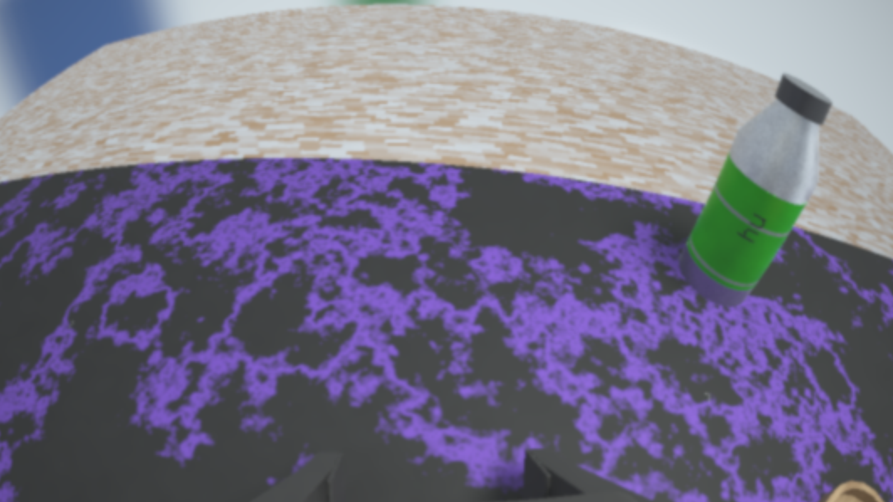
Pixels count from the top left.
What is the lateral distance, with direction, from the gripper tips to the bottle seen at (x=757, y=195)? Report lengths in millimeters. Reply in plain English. Taken left-right from the claw, the bottle seen at (x=757, y=195) is located 165 millimeters to the right.
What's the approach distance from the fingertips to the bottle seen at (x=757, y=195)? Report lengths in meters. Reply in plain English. The approach-axis offset between the TCP and the bottle seen at (x=757, y=195) is 0.015 meters.
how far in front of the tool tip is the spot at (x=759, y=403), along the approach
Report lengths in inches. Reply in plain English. Only counting the approach direction, the spot at (x=759, y=403) is forward of the fingertip plane by 0.9 inches.
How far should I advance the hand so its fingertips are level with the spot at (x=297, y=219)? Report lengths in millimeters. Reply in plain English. The axial distance from the jaws to the spot at (x=297, y=219) is 118 millimeters.
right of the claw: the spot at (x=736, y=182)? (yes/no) yes
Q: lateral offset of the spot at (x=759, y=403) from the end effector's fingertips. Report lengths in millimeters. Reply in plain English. The TCP must translate sideways to align with the spot at (x=759, y=403), by 174 millimeters to the right.
